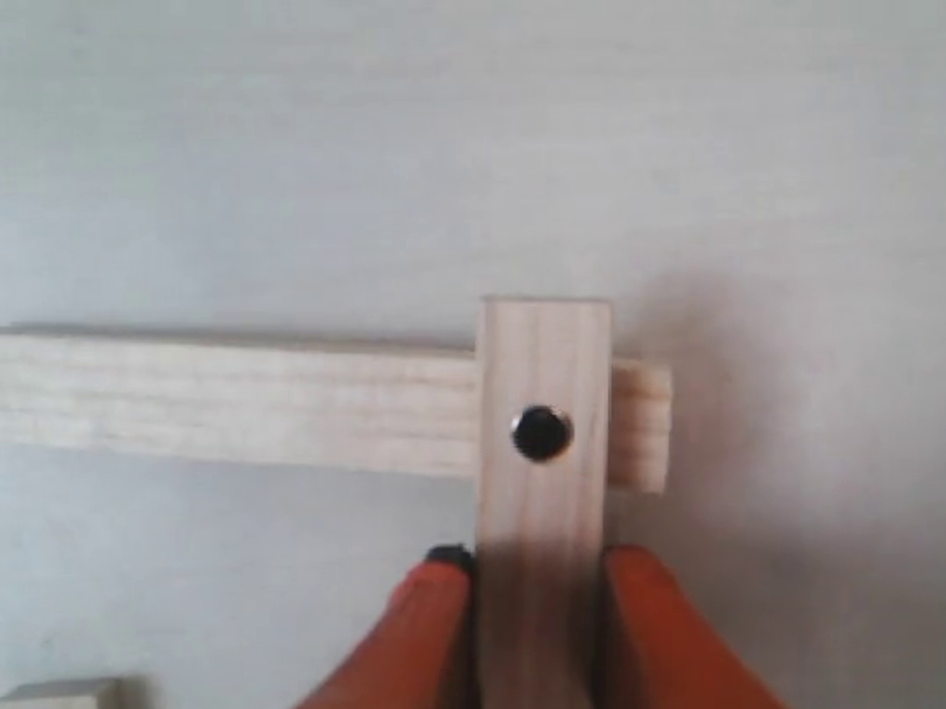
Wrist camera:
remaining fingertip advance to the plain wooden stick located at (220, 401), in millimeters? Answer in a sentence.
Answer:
Ignoring sideways offset, the plain wooden stick located at (220, 401) is ahead of the fingertips along the tool axis by 14 millimeters.
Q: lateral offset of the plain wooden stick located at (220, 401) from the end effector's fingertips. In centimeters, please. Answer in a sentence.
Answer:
To line the gripper up with the plain wooden stick located at (220, 401), it needs to move 4.6 centimeters left.
